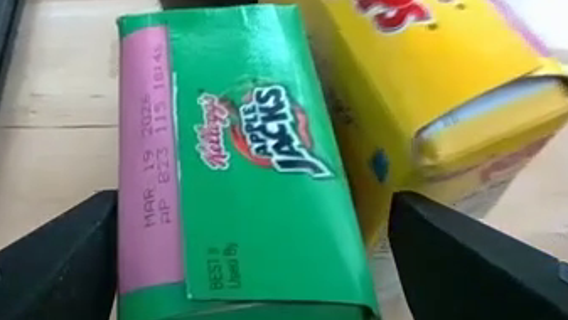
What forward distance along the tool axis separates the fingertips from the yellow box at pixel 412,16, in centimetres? 1.6cm.
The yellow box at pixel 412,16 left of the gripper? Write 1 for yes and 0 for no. 0
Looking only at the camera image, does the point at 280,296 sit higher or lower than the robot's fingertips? Lower.
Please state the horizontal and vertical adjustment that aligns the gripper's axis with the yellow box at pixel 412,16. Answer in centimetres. Right 3.0cm, up 3.8cm.
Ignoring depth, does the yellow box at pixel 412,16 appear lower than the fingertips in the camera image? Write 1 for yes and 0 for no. 0.
